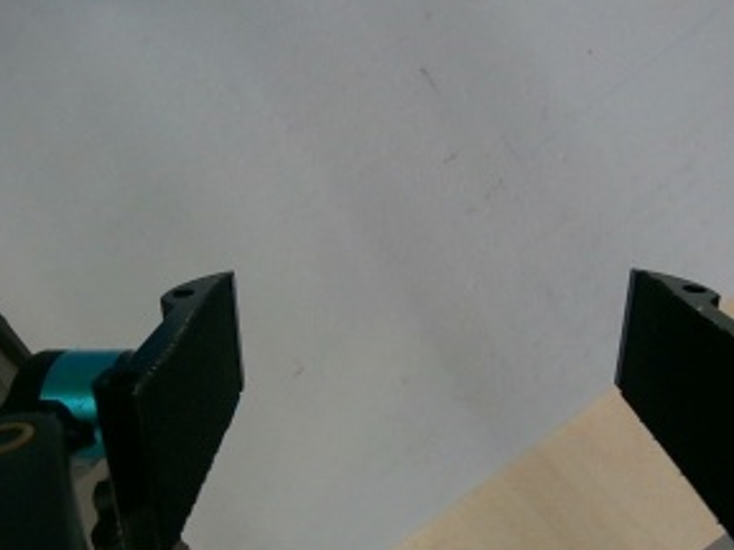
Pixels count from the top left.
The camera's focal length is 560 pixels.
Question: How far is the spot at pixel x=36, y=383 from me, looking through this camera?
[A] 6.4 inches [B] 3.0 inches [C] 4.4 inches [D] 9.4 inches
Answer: B

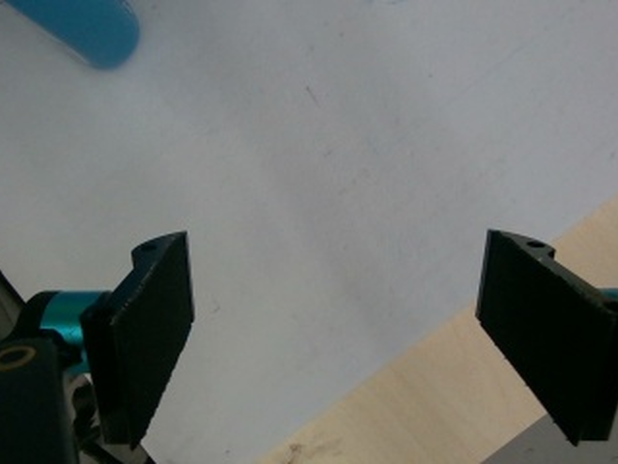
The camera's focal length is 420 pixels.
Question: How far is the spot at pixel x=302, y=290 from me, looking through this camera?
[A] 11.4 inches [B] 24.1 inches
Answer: A

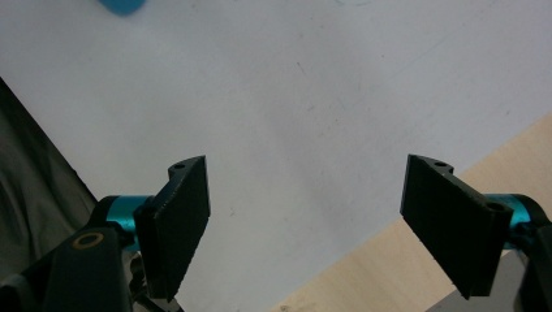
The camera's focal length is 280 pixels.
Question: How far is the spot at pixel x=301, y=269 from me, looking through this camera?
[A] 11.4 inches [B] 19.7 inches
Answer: A

